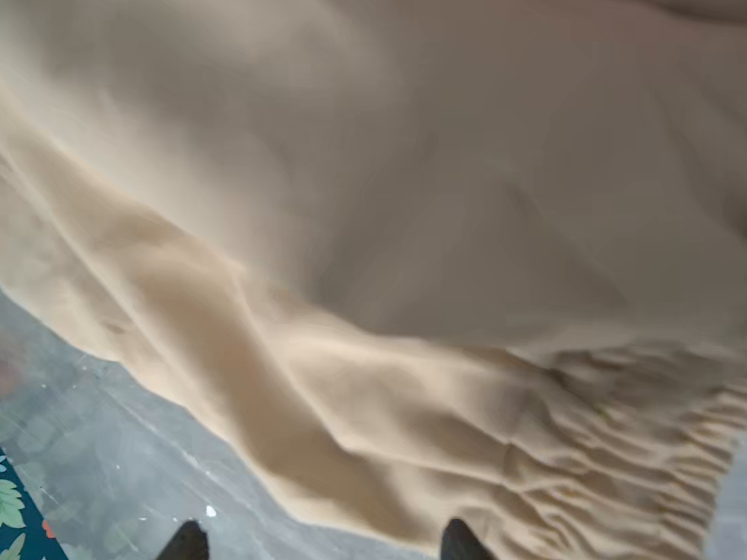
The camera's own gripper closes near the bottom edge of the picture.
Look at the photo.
Aligning the claw with the cloth at (250, 78) in the tool frame takes 1.4 cm left and 8.0 cm up.
